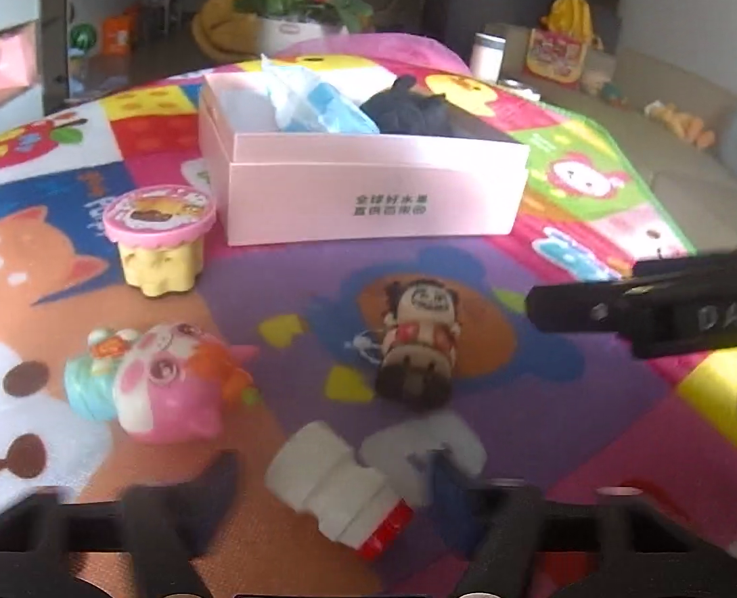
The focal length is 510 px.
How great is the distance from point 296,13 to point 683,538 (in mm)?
1400

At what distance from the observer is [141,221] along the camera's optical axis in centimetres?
21.3

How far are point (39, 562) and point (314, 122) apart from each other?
293mm

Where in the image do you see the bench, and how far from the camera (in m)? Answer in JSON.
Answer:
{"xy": [11, 310], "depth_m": 0.212}

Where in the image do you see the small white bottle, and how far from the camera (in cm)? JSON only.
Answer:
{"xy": [329, 493], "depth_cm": 12.6}

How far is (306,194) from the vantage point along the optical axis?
28.2cm

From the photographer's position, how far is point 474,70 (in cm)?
100.6

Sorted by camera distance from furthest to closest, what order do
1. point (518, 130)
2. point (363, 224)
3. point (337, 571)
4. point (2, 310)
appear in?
point (518, 130) → point (363, 224) → point (2, 310) → point (337, 571)

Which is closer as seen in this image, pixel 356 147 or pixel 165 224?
pixel 165 224

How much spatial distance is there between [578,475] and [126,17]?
4.730m

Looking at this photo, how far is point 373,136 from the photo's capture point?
277 millimetres

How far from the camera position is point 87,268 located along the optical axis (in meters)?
0.249

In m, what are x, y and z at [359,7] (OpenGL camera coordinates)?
(-0.010, 0.807, -1.236)

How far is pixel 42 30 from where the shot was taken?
5.947 ft

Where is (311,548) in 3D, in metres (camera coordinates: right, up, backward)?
(-0.017, -0.079, -0.146)

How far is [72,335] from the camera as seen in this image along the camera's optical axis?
0.205 m

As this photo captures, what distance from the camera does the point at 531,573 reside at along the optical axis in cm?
6.7

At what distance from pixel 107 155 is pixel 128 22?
4.284 meters

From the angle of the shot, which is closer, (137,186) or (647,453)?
(647,453)
